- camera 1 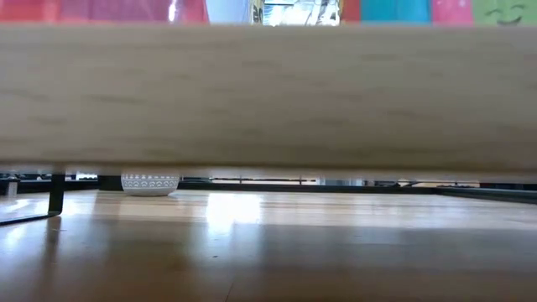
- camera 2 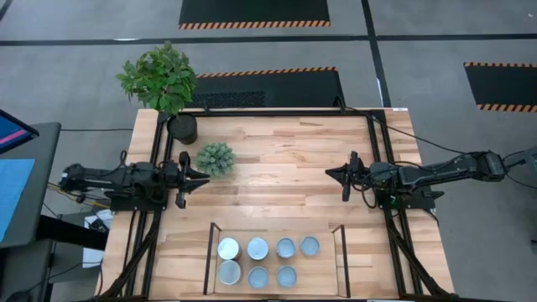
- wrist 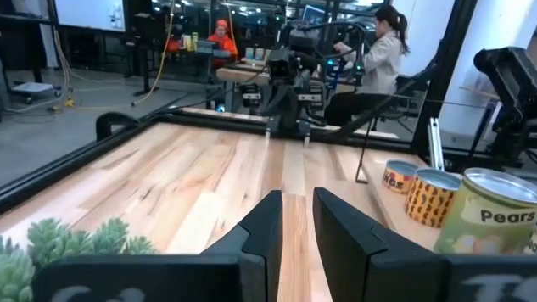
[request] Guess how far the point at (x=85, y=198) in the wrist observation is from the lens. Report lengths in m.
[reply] 0.41 meters
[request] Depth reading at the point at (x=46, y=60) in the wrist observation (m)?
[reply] 4.12 meters
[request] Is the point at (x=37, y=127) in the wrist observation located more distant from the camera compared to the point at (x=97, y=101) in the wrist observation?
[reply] no
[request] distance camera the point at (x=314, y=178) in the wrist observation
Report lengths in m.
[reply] 0.56 meters
